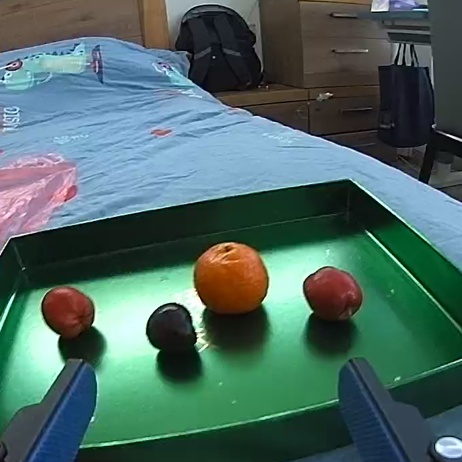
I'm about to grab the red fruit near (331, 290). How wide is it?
roughly 0.029 m
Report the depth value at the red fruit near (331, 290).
roughly 0.221 m
